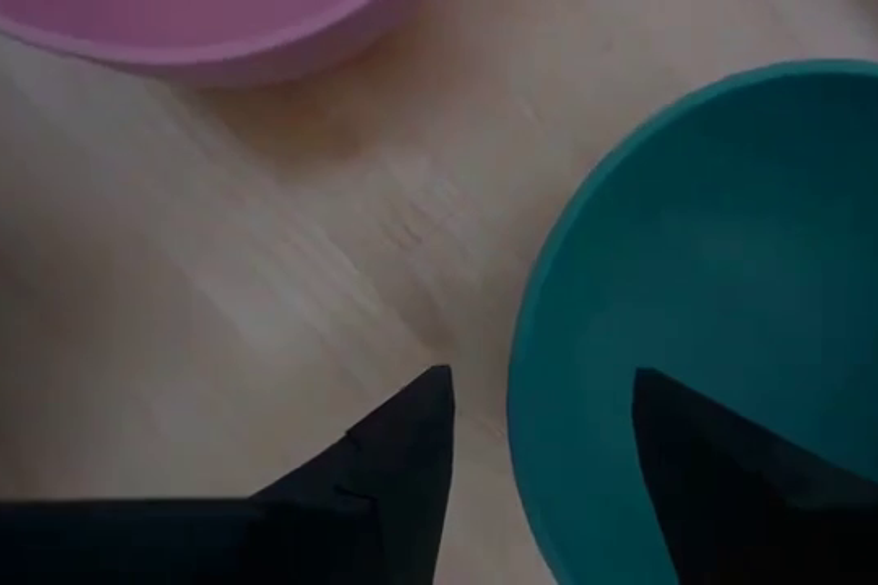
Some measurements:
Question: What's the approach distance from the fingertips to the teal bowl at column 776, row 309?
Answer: Still 60 mm.

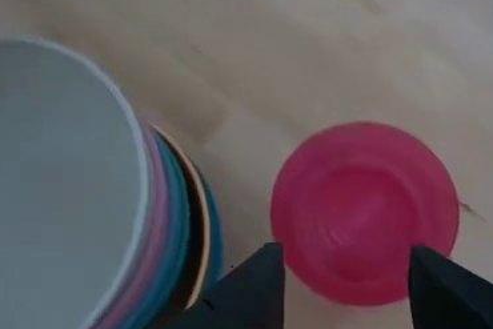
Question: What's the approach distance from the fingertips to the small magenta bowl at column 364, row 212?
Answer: Still 191 mm.

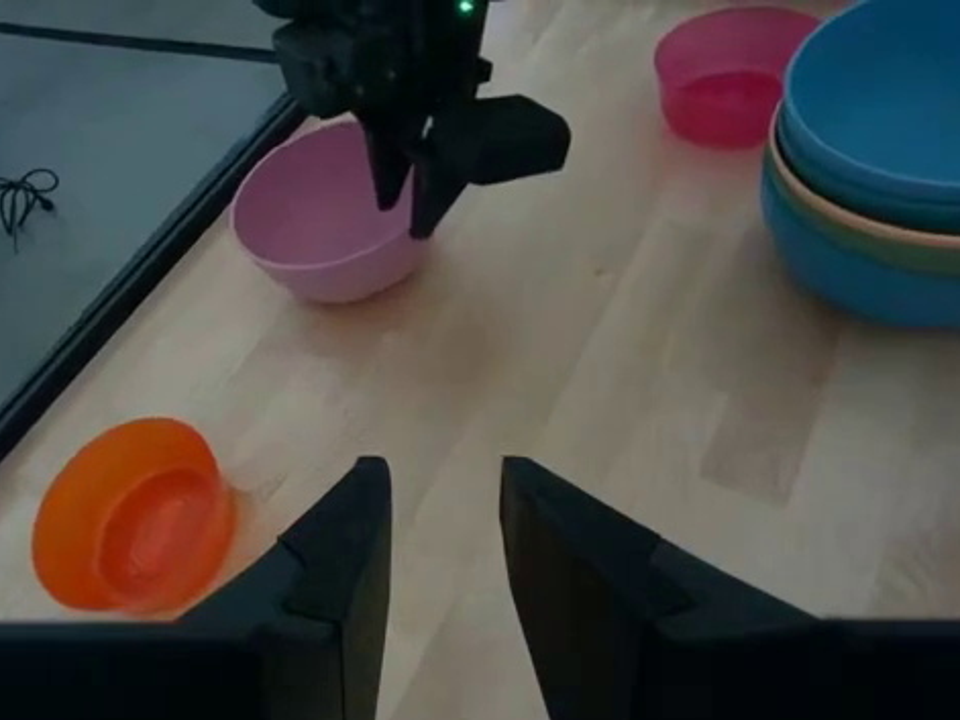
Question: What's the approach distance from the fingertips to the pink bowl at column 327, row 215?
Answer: Still 419 mm.

